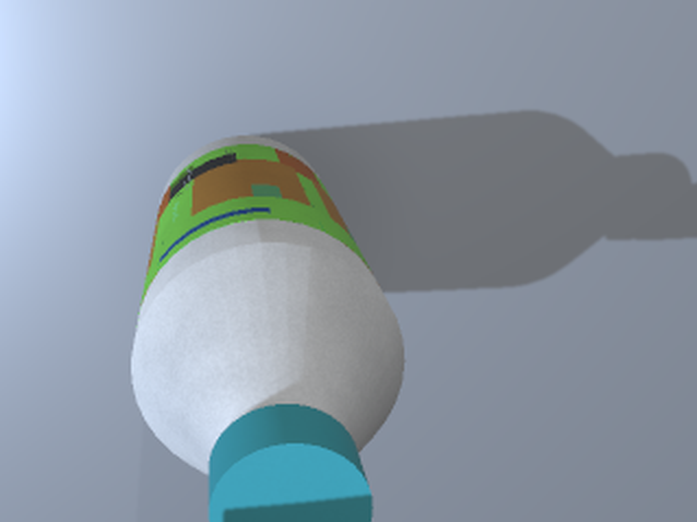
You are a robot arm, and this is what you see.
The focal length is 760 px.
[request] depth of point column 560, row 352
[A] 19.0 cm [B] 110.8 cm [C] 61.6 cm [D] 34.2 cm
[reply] D
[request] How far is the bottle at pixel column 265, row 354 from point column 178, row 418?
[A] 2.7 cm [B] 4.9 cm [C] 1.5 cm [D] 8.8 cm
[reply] A
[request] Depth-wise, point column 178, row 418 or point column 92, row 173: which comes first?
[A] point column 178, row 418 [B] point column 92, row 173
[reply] A
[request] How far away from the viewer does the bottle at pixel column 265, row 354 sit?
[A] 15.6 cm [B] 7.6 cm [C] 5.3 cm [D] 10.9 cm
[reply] A
